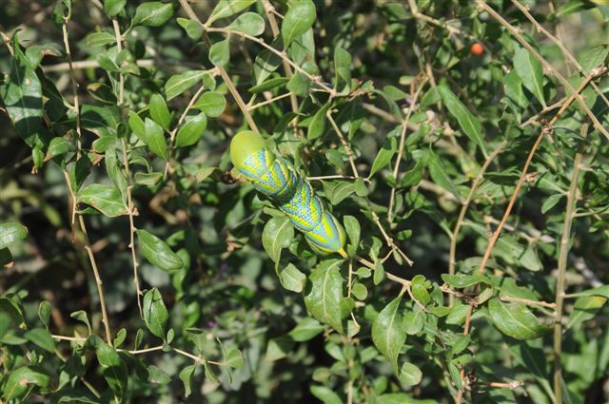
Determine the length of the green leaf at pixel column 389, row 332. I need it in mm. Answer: 37 millimetres, roughly.
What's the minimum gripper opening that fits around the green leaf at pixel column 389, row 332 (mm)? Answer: Something like 17 millimetres.
